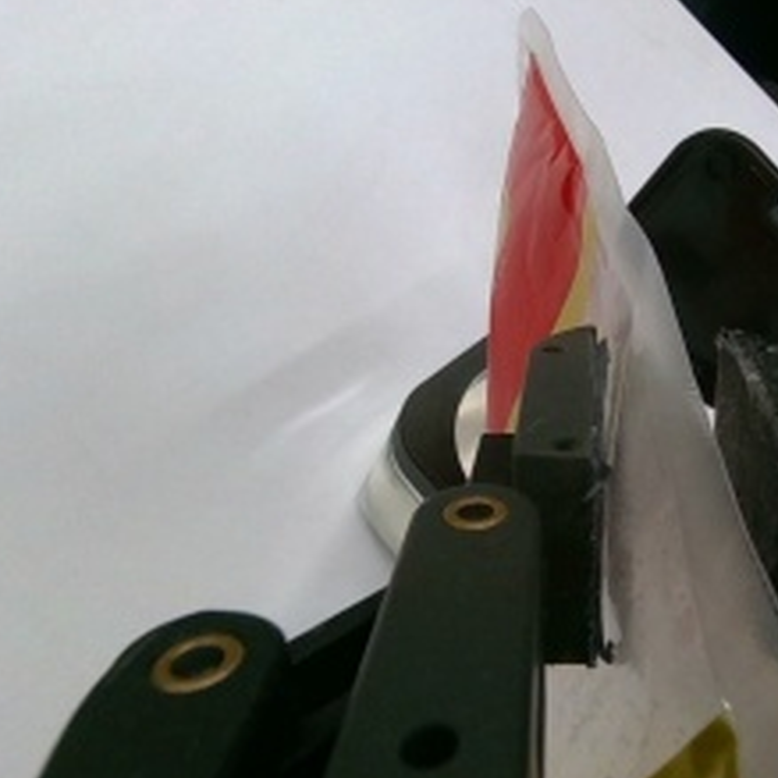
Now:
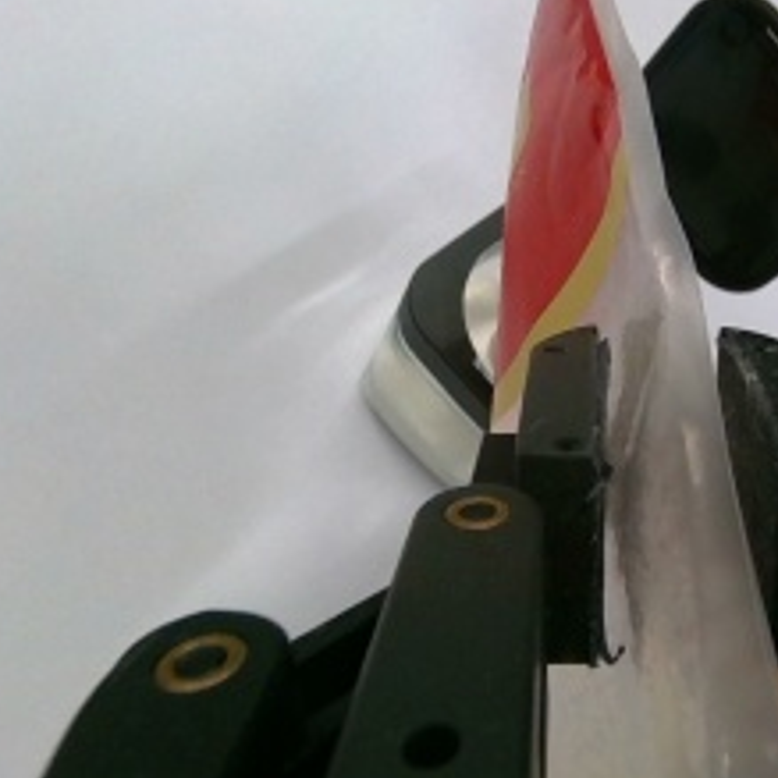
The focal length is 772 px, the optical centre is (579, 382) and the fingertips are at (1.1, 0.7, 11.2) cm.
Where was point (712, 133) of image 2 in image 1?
[702, 256]
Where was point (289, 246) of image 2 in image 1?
[290, 361]
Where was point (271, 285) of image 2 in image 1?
[272, 400]
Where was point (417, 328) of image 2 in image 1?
[409, 450]
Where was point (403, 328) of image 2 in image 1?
[396, 449]
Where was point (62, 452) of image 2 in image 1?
[56, 569]
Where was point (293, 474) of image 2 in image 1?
[288, 589]
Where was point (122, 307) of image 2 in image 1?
[125, 422]
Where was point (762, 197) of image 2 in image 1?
[750, 316]
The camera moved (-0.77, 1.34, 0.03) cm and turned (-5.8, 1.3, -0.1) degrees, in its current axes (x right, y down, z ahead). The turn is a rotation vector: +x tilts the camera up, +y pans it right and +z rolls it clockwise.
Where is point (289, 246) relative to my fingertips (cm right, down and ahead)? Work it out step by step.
Same point in image 1: (290, 361)
Lens distortion: small
Corrected for the turn = (290, 361) rotated by (5.8, -1.3, 0.1) degrees = (268, 281)
Shift in y = 281 - 246 = 35 px
Pixels from centre = 281 - 382 = -101 px
Depth = (focal length * move down - pixels from centre * move ahead) / shift = (772 * 1.34 - (-101) * 0.03) / 35 = (1034.48 - (-3.03)) / 35 = 1037.51 / 35 = 29.6 cm
Right of the camera = (x - centre x) * depth / focal length = (289 - 579) * 29.6 / 772 = -11.1 cm
Down from the camera = (y - centre y) * depth / focal length = (246 - 382) * 29.6 / 772 = -5.2 cm
From the fingertips = (right, down, depth) - fingertips = (-11.1, -5.2, 29.6) - (1.1, 0.7, 11.2) = (-12.2, -5.9, 18.4) cm
If I closed now, would that point be between the fingertips? no
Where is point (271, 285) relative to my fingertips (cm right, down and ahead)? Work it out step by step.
Same point in image 1: (272, 400)
Lens distortion: small
Corrected for the turn = (272, 400) rotated by (5.8, -1.3, 0.1) degrees = (251, 321)
Shift in y = 321 - 285 = 36 px
Pixels from centre = 321 - 382 = -61 px
Depth = (focal length * move down - pixels from centre * move ahead) / shift = (772 * 1.34 - (-61) * 0.03) / 36 = (1034.48 - (-1.83)) / 36 = 1036.31 / 36 = 28.8 cm
Right of the camera = (x - centre x) * depth / focal length = (271 - 579) * 28.8 / 772 = -11.5 cm
Down from the camera = (y - centre y) * depth / focal length = (285 - 382) * 28.8 / 772 = -3.6 cm
From the fingertips = (right, down, depth) - fingertips = (-11.5, -3.6, 28.8) - (1.1, 0.7, 11.2) = (-12.6, -4.3, 17.6) cm
If I closed now, would that point be between the fingertips? no
